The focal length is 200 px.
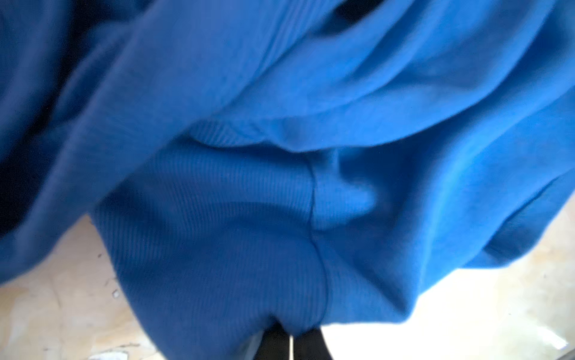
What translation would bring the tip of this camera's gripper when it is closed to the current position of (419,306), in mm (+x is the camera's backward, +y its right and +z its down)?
(-49, 92, 34)

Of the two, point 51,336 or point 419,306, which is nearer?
point 51,336

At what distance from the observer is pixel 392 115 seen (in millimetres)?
64

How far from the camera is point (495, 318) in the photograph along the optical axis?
162mm

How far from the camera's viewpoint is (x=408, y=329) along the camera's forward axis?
144 millimetres

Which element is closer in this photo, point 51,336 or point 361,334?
point 51,336

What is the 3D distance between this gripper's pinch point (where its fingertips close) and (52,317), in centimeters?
11.1

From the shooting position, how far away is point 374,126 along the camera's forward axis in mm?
65

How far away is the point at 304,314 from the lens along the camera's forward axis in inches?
2.77

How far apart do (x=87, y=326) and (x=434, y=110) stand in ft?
0.57

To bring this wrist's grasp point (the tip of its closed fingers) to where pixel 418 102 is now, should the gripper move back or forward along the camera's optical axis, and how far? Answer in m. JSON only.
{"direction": "back", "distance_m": 0.030}

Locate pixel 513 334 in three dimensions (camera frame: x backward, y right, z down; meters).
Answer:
(-0.170, 0.188, 0.124)

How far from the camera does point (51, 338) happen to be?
0.313ft

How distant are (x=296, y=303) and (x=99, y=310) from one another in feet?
0.33

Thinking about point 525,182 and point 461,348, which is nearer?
point 525,182

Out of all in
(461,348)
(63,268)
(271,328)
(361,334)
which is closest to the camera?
(271,328)

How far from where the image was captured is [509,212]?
102 millimetres

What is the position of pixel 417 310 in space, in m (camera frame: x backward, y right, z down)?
(-0.143, 0.091, 0.088)

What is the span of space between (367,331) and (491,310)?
0.360 feet

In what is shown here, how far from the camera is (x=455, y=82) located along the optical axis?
0.07 m

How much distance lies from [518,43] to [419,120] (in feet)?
0.13

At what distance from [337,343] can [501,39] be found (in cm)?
16.2

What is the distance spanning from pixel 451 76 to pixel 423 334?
166mm

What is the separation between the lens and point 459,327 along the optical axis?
15.5cm

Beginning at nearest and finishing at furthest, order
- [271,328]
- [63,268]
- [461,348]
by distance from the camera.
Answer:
[271,328] < [63,268] < [461,348]

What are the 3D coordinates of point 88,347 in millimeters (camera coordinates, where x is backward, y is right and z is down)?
(-100, -100, 78)

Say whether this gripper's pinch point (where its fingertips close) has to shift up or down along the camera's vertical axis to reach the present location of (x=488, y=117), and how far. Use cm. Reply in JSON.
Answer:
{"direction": "up", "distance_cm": 7.2}
